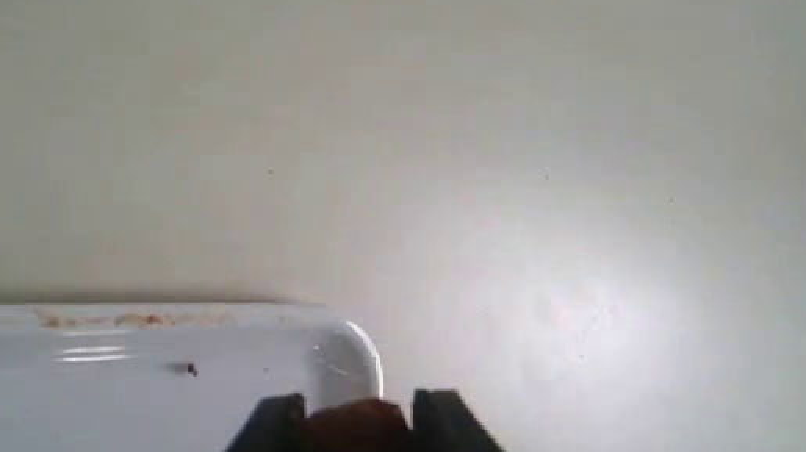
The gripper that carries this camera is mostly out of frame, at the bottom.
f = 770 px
Centering the tool tip on the white tray located at (28,440) calls for a sideways translation of 8.0cm to the left.
The white tray located at (28,440) is at a depth of 19.1cm.
